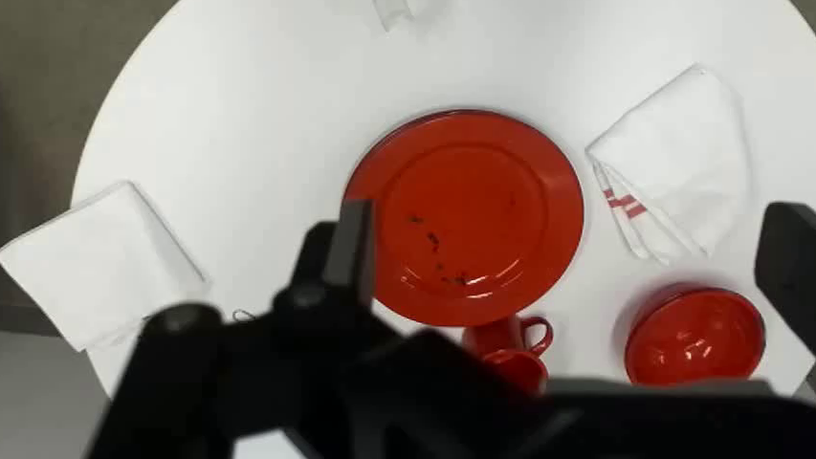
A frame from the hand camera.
Keeping the red plate located at (467,180) where it is, which way must the small white cloth located at (672,165) be moved to reach it, right or left?
Answer: Left.
If the gripper fingers can only open to 13 cm, is the small white cloth located at (672,165) too wide to fit between them? Answer yes or no.
Answer: Yes.
